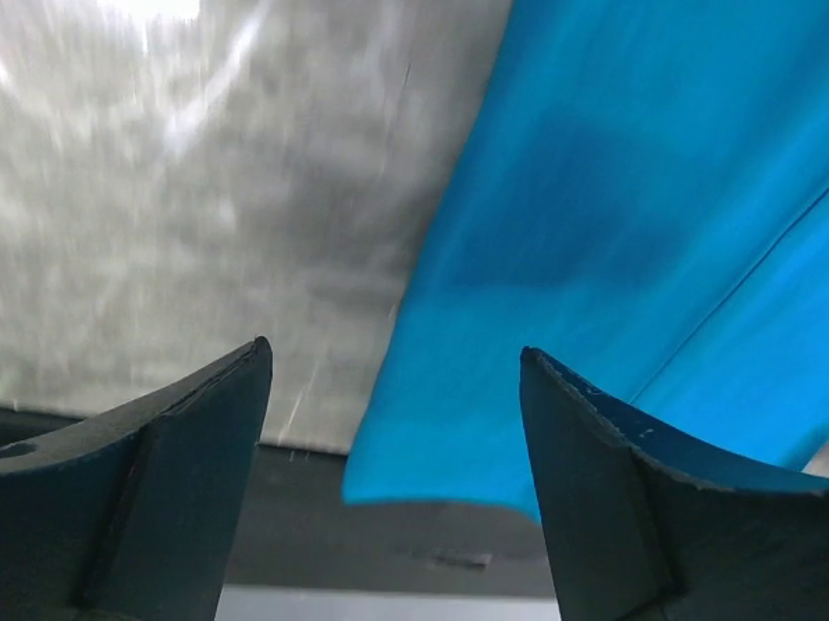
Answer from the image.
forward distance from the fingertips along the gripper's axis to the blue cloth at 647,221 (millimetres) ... 42
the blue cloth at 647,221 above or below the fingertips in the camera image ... above
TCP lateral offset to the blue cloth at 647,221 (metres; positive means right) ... +0.08
